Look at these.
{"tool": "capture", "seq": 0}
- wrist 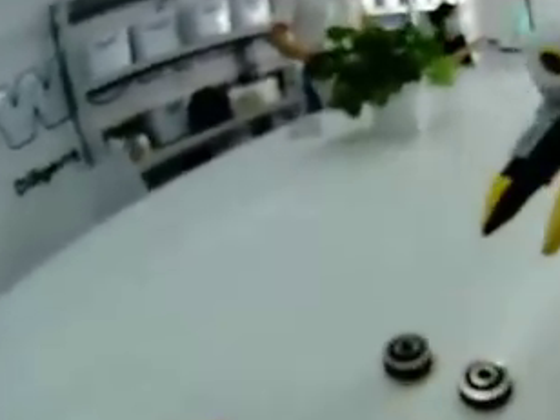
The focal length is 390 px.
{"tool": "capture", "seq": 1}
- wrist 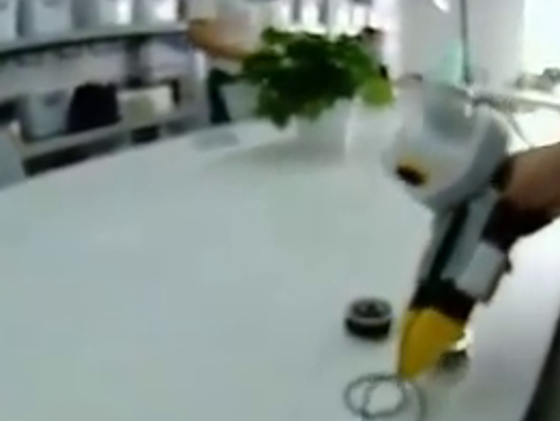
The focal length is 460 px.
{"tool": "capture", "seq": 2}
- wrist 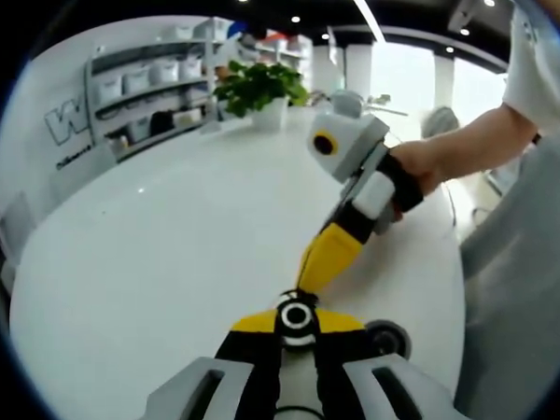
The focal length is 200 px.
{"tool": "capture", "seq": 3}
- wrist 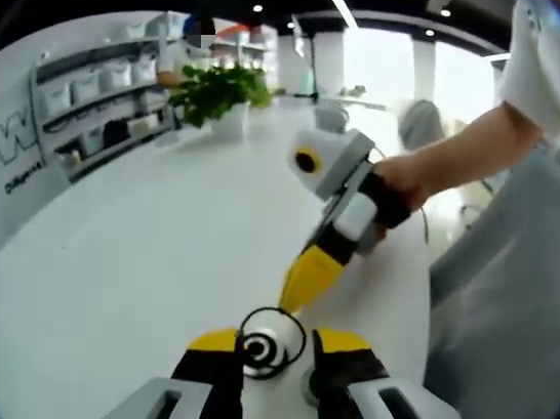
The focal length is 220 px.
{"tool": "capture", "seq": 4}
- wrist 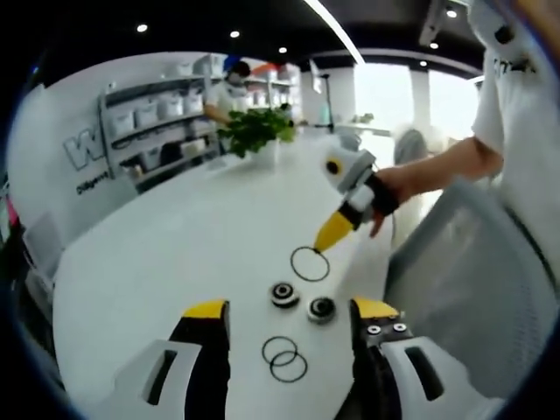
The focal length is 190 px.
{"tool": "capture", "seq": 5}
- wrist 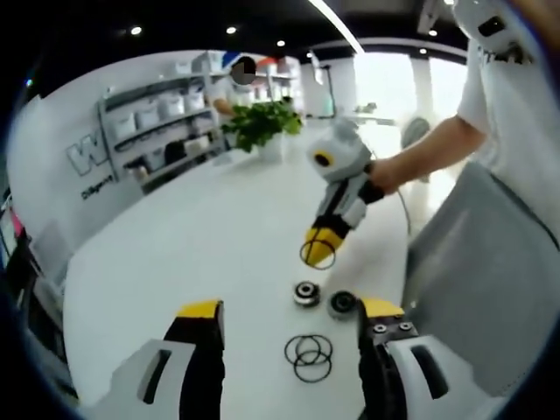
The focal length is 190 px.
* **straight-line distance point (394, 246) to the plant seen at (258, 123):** 713 millimeters
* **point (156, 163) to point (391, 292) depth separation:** 1579 millimeters
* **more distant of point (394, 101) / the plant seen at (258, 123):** point (394, 101)
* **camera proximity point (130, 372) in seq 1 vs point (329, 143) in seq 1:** point (130, 372) in seq 1
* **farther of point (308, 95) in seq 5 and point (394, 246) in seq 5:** point (308, 95) in seq 5
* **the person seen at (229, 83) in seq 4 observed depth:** 1316 millimeters
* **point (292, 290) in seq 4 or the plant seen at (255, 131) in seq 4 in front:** point (292, 290) in seq 4
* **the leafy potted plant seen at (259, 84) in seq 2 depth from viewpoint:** 608 millimeters
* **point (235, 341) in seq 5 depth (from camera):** 203 millimeters
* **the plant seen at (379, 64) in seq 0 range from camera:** 832 millimeters
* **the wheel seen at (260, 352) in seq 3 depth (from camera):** 133 millimeters
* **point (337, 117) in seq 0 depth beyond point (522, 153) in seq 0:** 1074 millimeters
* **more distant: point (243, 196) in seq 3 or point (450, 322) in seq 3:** point (243, 196) in seq 3
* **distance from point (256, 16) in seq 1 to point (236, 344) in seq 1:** 1685 millimeters
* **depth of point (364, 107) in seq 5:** 3504 millimeters
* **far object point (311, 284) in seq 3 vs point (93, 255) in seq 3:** point (93, 255) in seq 3
